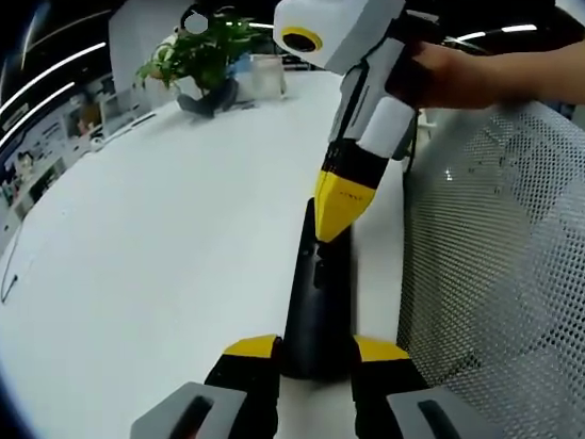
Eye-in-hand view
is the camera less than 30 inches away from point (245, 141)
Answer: yes
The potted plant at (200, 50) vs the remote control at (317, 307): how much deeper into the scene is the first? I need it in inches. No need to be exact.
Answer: Behind the remote control at (317, 307), at a greater camera distance, sits the potted plant at (200, 50), by 13 inches.
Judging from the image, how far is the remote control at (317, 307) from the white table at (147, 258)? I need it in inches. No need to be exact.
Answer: distance from the remote control at (317, 307) to the white table at (147, 258) is roughly 7 inches
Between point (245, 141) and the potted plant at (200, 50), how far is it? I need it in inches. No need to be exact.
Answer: The potted plant at (200, 50) and point (245, 141) are 15 inches apart.
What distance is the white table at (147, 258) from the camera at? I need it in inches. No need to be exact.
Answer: The z-distance from the camera to the white table at (147, 258) is 7 inches.
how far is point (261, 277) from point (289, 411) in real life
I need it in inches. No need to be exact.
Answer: A string stretched from point (289, 411) to point (261, 277) would measure 4 inches.
